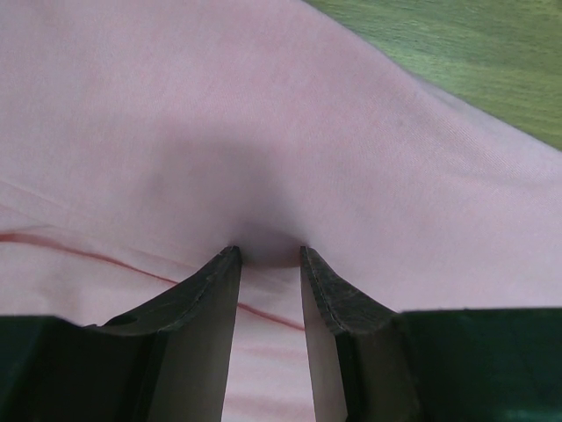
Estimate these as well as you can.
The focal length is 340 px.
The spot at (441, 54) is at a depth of 125 mm.
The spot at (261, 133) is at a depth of 130 mm.
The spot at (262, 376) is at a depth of 184 mm.
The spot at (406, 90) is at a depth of 130 mm.
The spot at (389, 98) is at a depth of 131 mm.
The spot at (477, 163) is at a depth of 146 mm.
